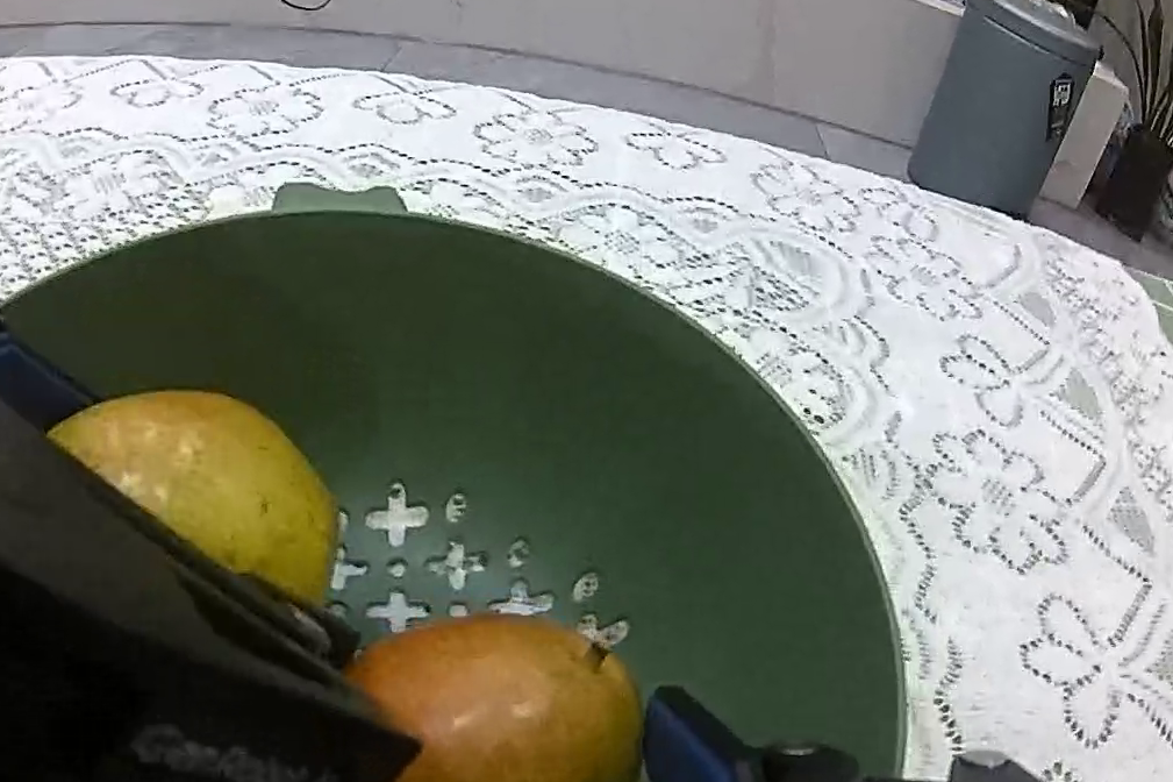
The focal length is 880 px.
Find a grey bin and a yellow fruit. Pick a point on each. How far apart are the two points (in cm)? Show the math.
Grey bin: pixel (1018, 66), depth ≈ 107.1 cm
Yellow fruit: pixel (192, 455), depth ≈ 15.0 cm
Gap in the image plane ≈ 117.1 cm
Depth gap = 107.1 - 15.0 = 92.1 cm
Straight-line distance = √(gap in the image plane² + depth gap²) = √(117.1² + 92.1²) = 149.0 cm
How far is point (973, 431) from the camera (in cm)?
29.7
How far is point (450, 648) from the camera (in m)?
0.13
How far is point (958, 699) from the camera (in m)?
0.22
